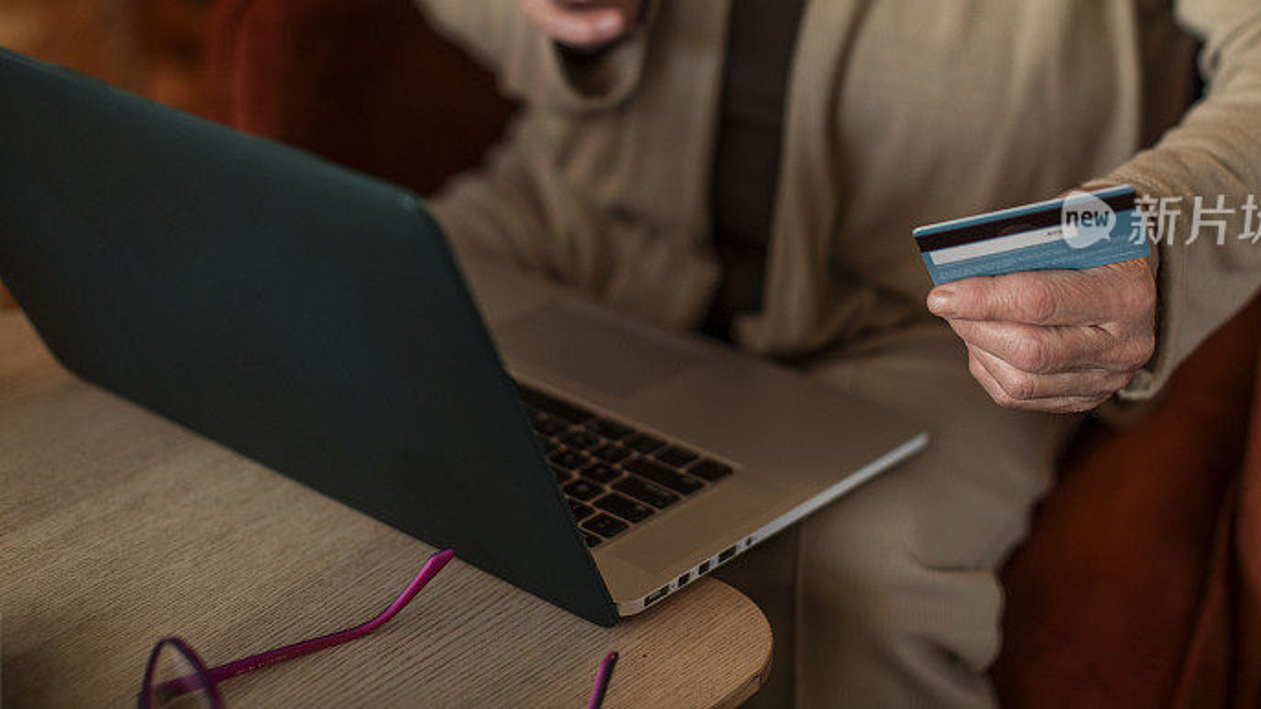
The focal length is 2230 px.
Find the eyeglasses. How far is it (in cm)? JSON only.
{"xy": [204, 682], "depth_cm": 74.7}
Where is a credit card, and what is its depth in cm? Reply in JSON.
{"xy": [1037, 237], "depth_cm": 79.7}
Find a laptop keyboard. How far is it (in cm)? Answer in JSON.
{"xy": [613, 467], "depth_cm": 92.7}
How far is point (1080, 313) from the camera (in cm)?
83.7
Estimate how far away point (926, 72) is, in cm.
109.2
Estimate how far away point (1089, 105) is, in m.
1.09
